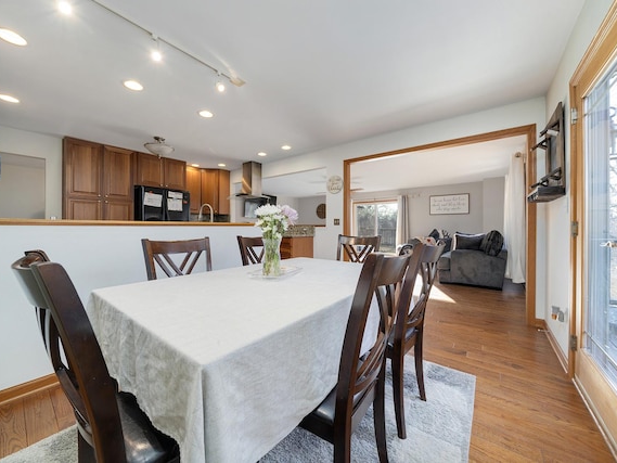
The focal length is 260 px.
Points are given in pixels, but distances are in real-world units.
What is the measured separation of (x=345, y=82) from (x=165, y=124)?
222 cm

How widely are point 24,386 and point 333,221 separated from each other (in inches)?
137

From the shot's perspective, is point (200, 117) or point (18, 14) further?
point (200, 117)

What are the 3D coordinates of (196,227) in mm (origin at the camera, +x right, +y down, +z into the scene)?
(-1028, -40, 2357)

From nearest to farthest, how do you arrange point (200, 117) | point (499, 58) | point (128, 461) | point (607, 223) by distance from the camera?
point (128, 461)
point (607, 223)
point (499, 58)
point (200, 117)

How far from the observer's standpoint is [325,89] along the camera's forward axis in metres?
2.44

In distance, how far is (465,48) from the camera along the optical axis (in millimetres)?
1909

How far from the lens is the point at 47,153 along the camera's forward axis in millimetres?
3389

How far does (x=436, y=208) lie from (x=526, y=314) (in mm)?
4971

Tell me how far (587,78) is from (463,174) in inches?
187

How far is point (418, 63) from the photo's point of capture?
2.07 m

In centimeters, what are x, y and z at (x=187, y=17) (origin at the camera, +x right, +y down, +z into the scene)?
(-74, -130, 156)

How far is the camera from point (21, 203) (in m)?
4.33

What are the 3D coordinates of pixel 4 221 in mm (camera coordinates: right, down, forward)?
(-1714, -55, 1398)

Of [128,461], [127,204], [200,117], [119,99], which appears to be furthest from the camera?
[127,204]

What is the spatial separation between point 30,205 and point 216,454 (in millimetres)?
6193

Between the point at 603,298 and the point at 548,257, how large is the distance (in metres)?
1.25

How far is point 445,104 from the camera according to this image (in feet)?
9.08

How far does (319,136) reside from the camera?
12.1ft

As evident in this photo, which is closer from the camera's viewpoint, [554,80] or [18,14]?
[18,14]

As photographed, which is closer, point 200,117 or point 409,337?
point 409,337

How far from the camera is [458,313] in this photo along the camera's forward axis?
3183 millimetres

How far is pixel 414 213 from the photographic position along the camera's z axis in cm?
777
